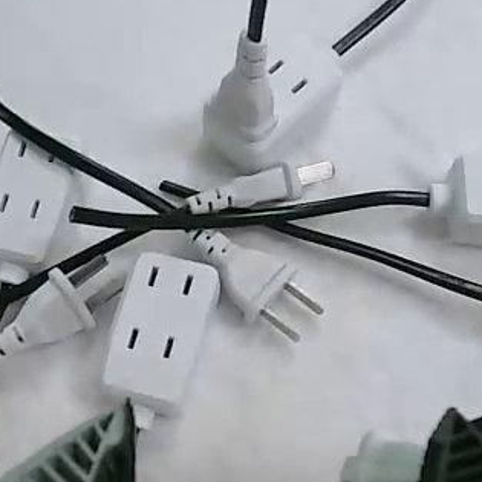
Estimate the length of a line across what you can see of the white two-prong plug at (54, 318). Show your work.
Physical size: about 1.8 cm
Opposite edges: (30, 296), (72, 334)
Size in the image = sqrt((72 - 30)^2 + (334 - 296)^2) = 57 px
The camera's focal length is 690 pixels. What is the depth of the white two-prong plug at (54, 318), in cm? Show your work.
Depth = focal length * physical size / size in the image = 690 * 1.8 / 57 = 21.8 cm
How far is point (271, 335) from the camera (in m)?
0.213
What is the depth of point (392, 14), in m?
0.238
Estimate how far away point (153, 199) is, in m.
0.217
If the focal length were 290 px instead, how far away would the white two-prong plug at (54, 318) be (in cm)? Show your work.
Depth = focal length * physical size / size in the image = 290 * 1.8 / 57 = 9.2 cm
